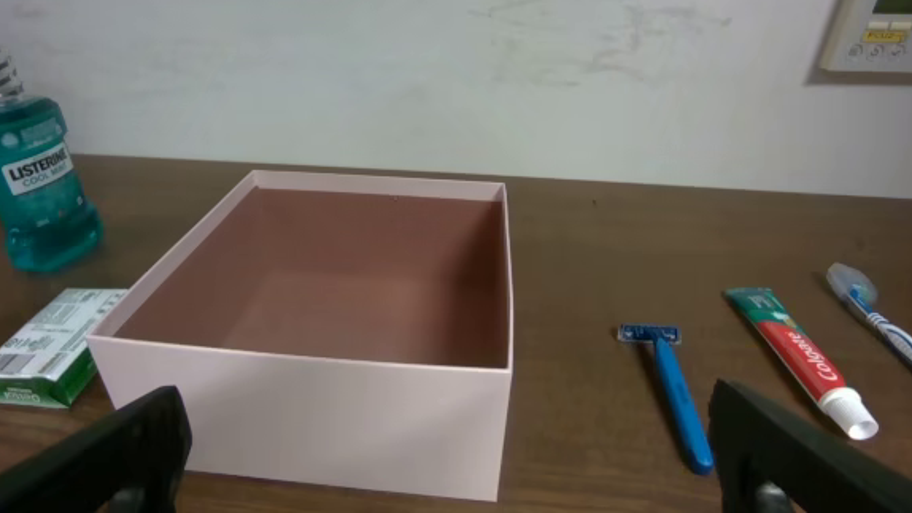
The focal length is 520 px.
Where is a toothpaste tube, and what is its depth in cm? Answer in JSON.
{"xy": [838, 399], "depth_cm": 29.9}
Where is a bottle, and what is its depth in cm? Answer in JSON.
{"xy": [7, 134], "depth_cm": 38.5}
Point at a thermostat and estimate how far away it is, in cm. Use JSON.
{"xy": [890, 30], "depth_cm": 49.5}
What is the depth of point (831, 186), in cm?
59.6
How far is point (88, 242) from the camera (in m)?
0.46
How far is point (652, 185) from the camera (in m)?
0.61
